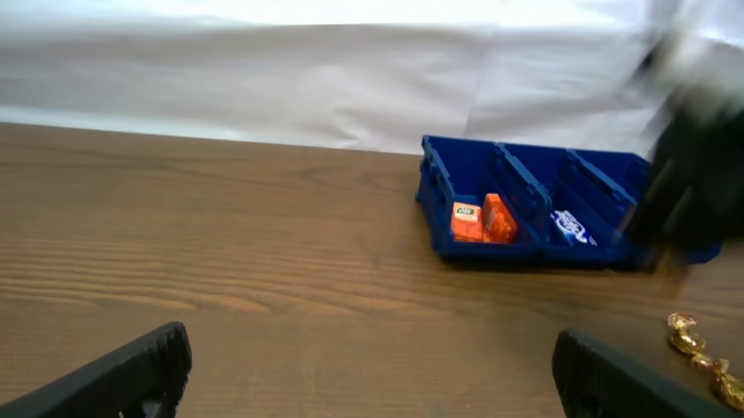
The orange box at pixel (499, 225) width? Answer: 0.030m.
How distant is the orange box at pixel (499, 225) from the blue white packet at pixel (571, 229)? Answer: 0.093m.
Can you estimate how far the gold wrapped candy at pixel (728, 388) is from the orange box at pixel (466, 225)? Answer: 0.237m.
